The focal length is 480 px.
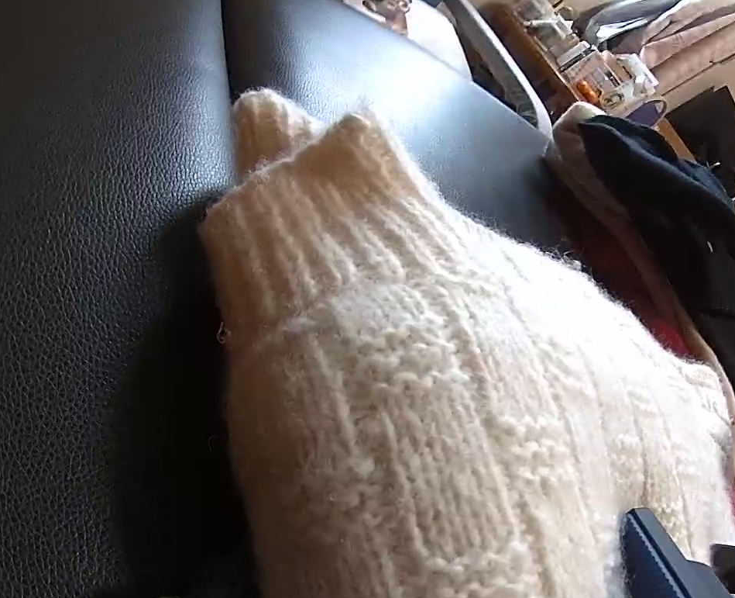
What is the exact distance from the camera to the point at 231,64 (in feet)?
0.817

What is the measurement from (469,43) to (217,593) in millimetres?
1050

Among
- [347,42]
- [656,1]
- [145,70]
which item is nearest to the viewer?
[145,70]

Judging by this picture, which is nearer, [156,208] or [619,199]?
[156,208]

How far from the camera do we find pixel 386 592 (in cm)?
7.4

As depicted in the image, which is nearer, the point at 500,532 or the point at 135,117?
the point at 500,532

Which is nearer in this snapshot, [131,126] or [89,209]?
[89,209]

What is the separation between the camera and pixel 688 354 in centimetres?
40.9

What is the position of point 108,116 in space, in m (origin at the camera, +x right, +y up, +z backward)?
(-0.111, 0.079, -0.169)

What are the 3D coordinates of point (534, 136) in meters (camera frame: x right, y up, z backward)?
(0.211, 0.223, -0.581)

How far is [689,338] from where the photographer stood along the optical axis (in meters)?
0.407

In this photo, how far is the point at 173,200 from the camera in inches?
6.57

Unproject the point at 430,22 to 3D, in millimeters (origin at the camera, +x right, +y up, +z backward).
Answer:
(92, 537, -799)

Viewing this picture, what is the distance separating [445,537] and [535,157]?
21.14 inches

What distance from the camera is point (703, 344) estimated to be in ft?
1.303

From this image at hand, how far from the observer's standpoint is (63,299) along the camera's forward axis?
0.399 feet

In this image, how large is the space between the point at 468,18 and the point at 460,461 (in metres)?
1.064

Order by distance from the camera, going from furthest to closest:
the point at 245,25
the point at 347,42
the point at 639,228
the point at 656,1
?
the point at 656,1
the point at 639,228
the point at 347,42
the point at 245,25

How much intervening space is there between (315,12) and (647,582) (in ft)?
1.377

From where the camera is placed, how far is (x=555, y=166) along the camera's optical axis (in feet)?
1.688

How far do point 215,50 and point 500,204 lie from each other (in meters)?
0.256

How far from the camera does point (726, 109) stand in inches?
72.34

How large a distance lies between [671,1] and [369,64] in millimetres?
1614
